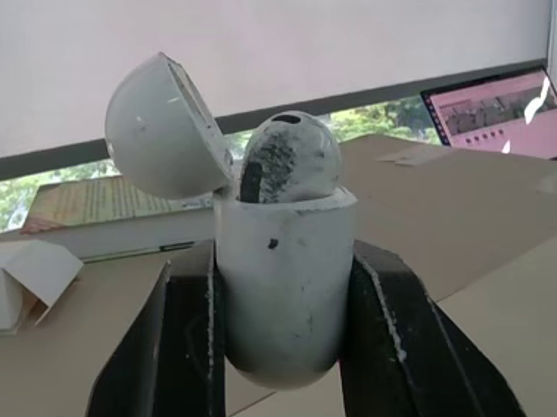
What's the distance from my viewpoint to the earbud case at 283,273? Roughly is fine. 8 cm
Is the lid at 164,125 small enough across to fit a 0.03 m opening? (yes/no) yes
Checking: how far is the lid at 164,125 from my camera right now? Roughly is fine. 8 cm
